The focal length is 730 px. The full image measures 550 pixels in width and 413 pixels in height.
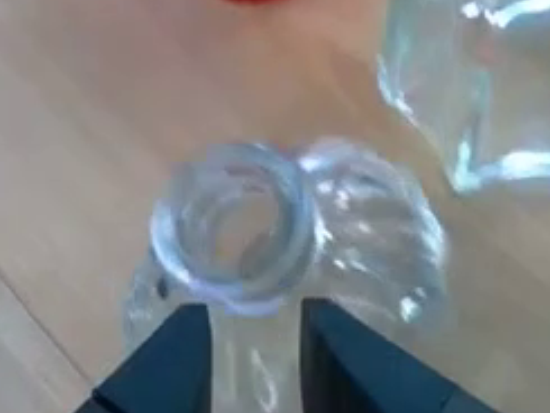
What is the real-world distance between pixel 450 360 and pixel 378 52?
0.285ft

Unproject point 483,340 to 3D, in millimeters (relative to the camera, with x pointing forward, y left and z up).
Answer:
(177, -48, -31)

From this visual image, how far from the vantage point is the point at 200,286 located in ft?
0.488

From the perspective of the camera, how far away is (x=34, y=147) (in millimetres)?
234

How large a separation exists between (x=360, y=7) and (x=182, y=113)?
0.198ft

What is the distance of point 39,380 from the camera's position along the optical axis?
36.7cm

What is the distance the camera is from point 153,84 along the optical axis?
229 mm

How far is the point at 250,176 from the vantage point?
156mm

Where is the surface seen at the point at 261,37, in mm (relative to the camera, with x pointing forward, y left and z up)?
(224, 5, 52)

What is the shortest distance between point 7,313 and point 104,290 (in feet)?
0.675

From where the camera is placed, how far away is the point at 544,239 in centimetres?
18.1

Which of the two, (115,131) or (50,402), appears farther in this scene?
(50,402)

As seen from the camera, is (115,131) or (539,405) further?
(115,131)

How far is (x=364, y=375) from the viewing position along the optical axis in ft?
0.264

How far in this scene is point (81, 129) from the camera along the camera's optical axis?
0.757 ft

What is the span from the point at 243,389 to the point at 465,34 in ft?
0.312

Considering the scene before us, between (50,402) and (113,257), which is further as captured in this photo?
(50,402)

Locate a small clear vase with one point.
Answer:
(295, 241)
